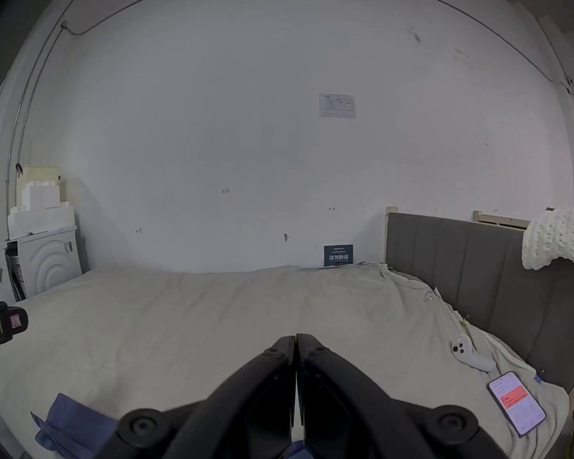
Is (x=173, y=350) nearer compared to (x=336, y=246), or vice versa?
(x=173, y=350)

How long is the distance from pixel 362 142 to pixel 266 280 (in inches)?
37.85

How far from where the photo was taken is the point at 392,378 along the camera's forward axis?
1.127 feet

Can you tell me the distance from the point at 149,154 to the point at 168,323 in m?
1.096

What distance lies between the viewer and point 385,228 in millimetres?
1227

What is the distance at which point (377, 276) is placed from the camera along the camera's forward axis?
0.912 m

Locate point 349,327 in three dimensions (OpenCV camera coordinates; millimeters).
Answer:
(176, 279, 554)

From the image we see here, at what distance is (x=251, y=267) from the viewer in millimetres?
1255

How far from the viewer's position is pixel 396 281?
0.807 metres

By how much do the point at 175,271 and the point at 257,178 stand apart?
30.78 inches

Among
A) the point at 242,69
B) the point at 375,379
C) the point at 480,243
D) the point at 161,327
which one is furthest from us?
the point at 242,69

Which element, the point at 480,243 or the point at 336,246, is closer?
the point at 480,243

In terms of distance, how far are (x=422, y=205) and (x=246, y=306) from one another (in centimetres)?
122.5

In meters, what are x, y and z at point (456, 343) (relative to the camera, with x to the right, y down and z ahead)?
(0.402, 0.266, 0.357)

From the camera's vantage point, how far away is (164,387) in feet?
1.097

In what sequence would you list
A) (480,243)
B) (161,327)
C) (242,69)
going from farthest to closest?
(242,69) > (161,327) > (480,243)

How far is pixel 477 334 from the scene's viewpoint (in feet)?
1.192

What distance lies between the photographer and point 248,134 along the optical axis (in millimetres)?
1170

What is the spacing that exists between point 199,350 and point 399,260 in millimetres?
933

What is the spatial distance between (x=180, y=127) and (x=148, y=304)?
1.032 meters

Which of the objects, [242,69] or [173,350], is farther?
[242,69]

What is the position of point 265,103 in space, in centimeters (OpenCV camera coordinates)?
(-13.4, -75.2, 114.6)

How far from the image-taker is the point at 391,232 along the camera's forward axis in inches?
41.94
